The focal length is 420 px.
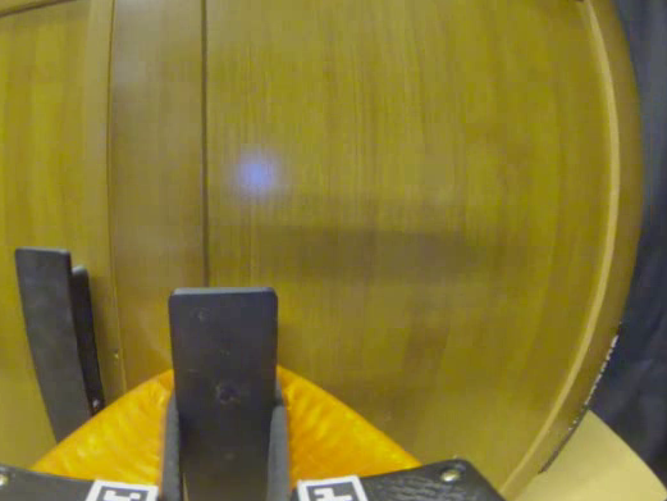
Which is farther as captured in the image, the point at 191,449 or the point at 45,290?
the point at 45,290

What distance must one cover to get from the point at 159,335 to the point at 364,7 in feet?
0.579

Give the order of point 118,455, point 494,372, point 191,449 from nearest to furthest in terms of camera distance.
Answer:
point 118,455 → point 191,449 → point 494,372

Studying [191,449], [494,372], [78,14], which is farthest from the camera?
[494,372]

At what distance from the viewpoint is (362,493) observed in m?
0.079

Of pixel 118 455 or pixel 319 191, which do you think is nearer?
pixel 118 455

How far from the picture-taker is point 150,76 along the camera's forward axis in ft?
0.432

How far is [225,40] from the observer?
0.457 ft

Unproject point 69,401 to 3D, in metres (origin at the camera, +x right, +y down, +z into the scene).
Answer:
(-0.122, 0.091, 0.160)

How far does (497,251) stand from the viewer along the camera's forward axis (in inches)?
7.18

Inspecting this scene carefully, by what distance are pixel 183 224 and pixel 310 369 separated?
92 mm

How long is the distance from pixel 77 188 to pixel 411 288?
0.164 m

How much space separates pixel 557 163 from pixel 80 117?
0.233 m

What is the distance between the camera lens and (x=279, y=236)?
0.531 feet

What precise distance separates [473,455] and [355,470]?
0.571 ft

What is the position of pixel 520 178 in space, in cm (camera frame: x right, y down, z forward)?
(8.9, -3.4, 17.5)

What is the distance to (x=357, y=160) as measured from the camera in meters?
0.161

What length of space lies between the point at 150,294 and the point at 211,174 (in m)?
0.059

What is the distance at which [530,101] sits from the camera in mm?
167

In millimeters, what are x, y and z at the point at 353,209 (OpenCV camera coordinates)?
(9, -18, 166)

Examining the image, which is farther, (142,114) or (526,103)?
(526,103)

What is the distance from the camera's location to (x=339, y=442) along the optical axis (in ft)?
0.347

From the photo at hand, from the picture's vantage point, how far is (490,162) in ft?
0.561
